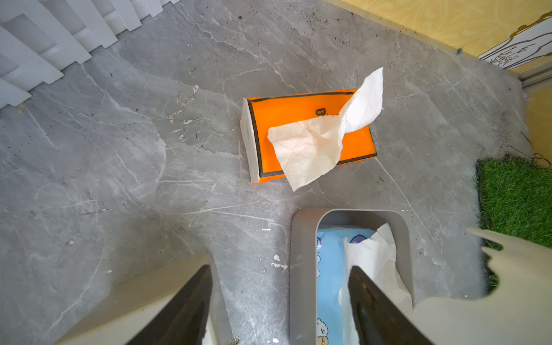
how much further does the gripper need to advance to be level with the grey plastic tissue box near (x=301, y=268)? 0.090 metres
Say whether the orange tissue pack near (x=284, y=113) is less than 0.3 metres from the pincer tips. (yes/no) yes
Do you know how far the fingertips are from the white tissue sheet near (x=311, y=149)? 0.116 metres
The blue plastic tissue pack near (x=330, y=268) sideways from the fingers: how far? right: 0.061 metres
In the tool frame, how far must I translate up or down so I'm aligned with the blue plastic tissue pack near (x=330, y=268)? down: 0.109 metres
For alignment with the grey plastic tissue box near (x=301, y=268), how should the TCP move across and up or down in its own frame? right: 0.028 metres, down: 0.113 metres
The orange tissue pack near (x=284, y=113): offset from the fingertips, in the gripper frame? right: 0.008 metres, up: 0.043 metres, forward: 0.146 metres
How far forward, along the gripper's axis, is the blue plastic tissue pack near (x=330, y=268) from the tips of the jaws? 0.086 metres
